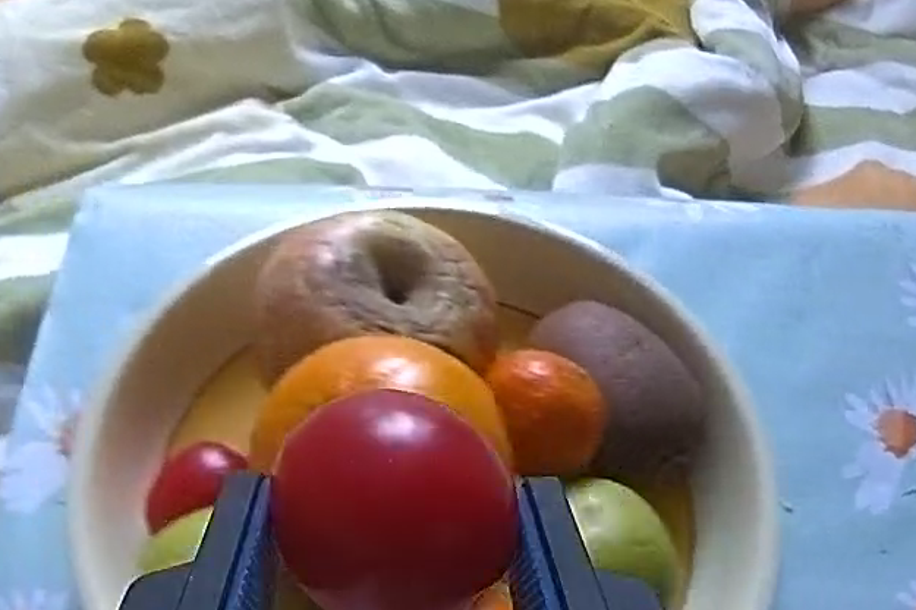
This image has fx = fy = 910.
[request] Facing the lens head-on, would the green apple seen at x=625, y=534 be off to your left or right?
(A) left
(B) right
[reply] (A)
[request] Would denying that the large orange seen at x=372, y=361 is to the left of the green apple be a mistake?
(A) yes
(B) no
[reply] (A)
[request] Suppose a depth-based mist overlay is applied to the picture. Which of the small red tomato seen at x=389, y=494 or the green apple would be hidden more by the mist?
(A) the small red tomato
(B) the green apple
[reply] (B)
[request] To touch the small red tomato seen at x=389, y=494, would the camera have to travel farther than the large orange seen at x=372, y=361 is from it?
(A) no
(B) yes
[reply] (A)
[request] Measuring x from the photo's centre, increasing to the right, is the cream bowl seen at x=201, y=329's horizontal error negative or positive?
(A) negative
(B) positive
[reply] (A)
[request] If the items were numbered upward starting from the bottom of the picture, which of the large orange seen at x=372, y=361 or the green apple gets the larger number?
(A) the large orange
(B) the green apple
[reply] (A)
